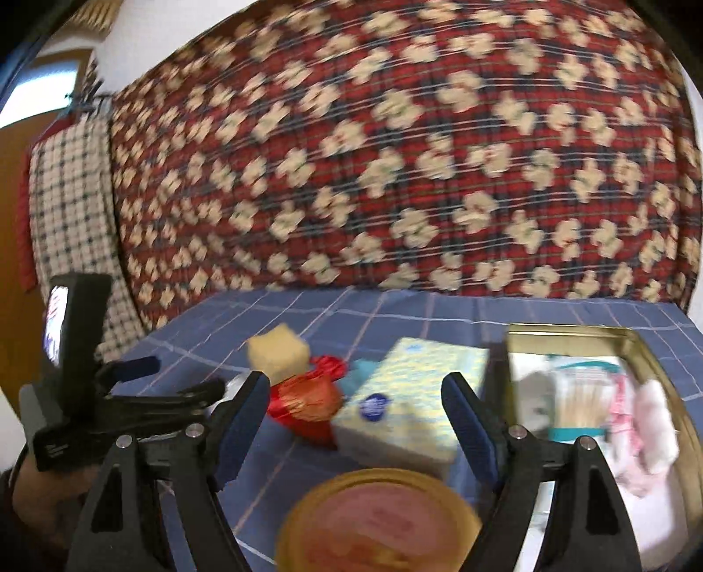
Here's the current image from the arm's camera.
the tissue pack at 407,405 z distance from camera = 18.5cm
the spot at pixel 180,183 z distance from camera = 52.9cm
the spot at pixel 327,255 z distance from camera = 51.1cm
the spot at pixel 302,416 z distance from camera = 21.9cm
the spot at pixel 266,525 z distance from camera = 14.3cm
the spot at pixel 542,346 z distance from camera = 26.1cm
